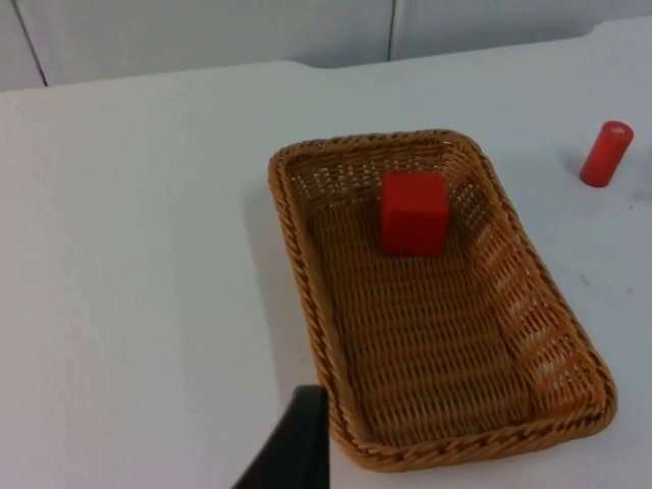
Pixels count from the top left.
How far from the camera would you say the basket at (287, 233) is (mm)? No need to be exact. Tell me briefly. Depth: 471 mm.
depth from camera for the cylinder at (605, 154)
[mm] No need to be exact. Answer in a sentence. I'd say 587 mm.
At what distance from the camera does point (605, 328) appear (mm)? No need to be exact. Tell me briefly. 506 mm.
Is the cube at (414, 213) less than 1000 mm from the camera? yes
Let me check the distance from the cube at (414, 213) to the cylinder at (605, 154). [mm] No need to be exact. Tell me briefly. 224 mm or so.
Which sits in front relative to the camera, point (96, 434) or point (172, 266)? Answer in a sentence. Point (96, 434) is closer.
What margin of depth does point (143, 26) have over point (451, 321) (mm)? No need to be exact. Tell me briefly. by 177 mm
